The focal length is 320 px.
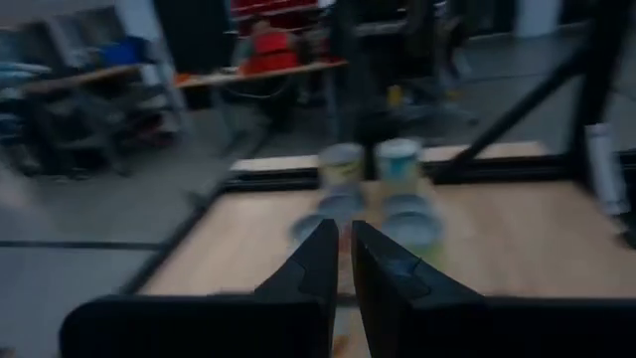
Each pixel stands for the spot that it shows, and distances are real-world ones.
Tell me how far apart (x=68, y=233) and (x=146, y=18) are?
111.67 inches

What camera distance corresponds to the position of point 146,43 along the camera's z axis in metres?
3.55

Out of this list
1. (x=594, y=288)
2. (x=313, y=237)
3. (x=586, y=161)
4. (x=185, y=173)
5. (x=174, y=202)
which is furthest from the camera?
(x=185, y=173)

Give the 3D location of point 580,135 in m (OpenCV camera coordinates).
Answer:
(0.462, -0.083, 0.564)

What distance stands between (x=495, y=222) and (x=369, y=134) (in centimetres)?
26.4

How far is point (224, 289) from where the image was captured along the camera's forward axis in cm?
48.6

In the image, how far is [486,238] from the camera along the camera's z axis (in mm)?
503

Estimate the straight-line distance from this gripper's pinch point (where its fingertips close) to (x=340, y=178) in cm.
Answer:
39.0

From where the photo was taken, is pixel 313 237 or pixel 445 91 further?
pixel 445 91

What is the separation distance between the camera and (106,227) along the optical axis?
2.55 m

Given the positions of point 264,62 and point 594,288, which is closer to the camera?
point 594,288

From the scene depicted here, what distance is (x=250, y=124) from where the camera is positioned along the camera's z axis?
168.57 inches

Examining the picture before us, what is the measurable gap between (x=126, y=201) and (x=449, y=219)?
3.08 meters

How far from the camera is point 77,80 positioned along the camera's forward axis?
123.20 inches

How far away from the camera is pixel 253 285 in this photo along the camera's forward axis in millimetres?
485

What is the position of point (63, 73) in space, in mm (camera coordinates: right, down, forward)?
(-2666, -1134, 3297)

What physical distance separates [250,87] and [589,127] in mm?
3170

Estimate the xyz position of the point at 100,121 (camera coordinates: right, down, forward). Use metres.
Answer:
(-2.342, -0.648, 3.401)

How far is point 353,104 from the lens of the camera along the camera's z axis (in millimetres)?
613

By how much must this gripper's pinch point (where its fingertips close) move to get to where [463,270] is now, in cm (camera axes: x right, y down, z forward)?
(19.2, 10.6, 34.2)

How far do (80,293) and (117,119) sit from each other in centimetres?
246.7

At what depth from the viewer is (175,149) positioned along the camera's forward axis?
3.97 meters

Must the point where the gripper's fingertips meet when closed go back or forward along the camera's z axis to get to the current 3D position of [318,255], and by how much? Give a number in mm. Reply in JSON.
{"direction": "back", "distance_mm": 33}

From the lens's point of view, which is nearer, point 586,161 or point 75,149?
point 586,161

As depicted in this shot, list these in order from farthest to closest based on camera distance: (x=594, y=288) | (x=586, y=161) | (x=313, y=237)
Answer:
1. (x=586, y=161)
2. (x=594, y=288)
3. (x=313, y=237)

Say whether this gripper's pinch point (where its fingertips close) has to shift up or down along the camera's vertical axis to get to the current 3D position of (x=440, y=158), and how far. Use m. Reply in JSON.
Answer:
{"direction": "up", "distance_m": 0.075}

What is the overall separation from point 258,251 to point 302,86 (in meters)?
3.06
